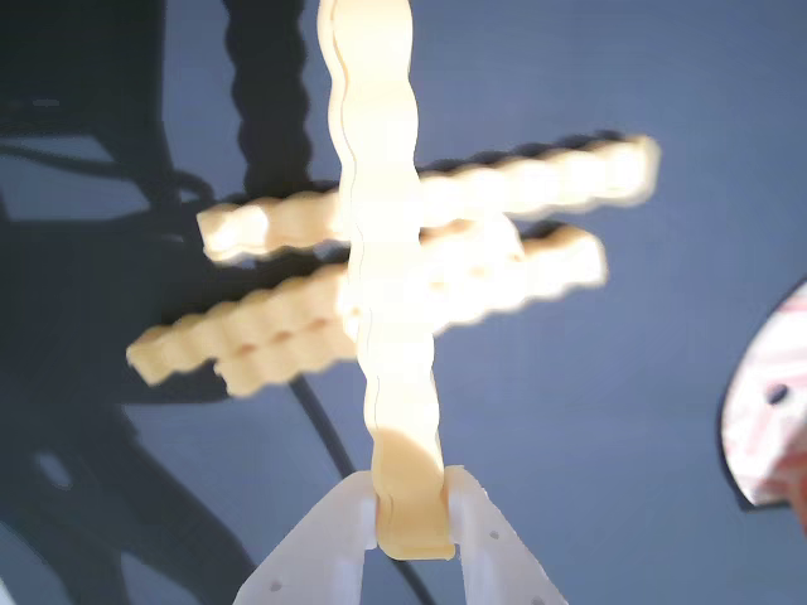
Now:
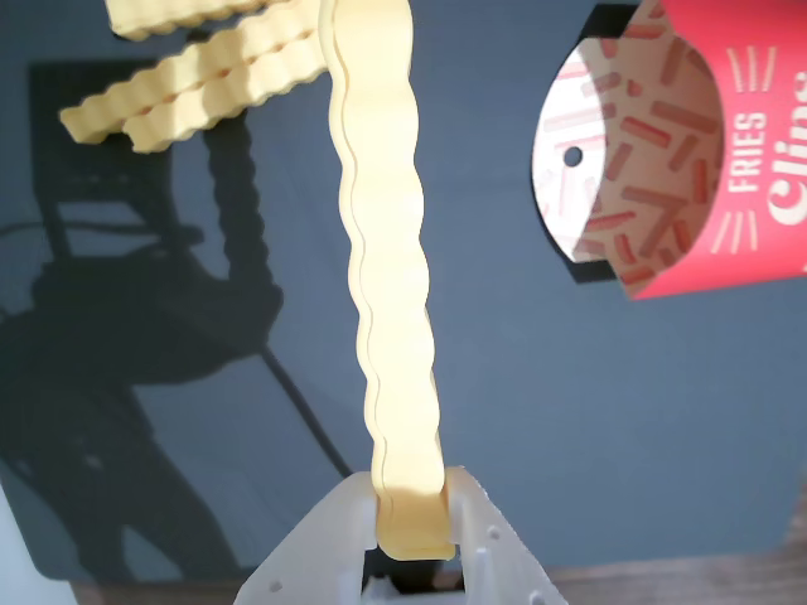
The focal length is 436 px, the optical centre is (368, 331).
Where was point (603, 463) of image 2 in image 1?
out of view
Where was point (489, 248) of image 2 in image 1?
[649, 483]
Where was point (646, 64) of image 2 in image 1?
out of view
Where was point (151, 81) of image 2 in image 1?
[259, 316]
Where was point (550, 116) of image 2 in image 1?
[762, 352]
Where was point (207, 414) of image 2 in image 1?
out of view
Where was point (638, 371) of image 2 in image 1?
out of view
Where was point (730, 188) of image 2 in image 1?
out of view
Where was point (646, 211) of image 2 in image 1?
out of view
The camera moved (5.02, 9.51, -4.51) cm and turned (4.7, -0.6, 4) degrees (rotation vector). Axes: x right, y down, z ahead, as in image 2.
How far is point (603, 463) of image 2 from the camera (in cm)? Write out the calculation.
Match in image 1: out of view, so can't triangulate
Depth by eye: about 22.4 cm
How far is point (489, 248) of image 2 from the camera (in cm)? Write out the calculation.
Match in image 1: (649, 483)
Lens distortion: small
Corrected for the turn = (649, 483) rotated by (-4.7, 0.6, -4) degrees = (676, 504)
Shift in y = 504 - 248 = 256 px
Pixels from centre = 504 - 331 = 173 px
Depth = (focal length * move down - pixels from centre * move ahead) / shift = (436 * 9.51 - 173 * (-4.51)) / 256 = (4146.36 - (-780.23)) / 256 = 4926.59 / 256 = 19.2 cm
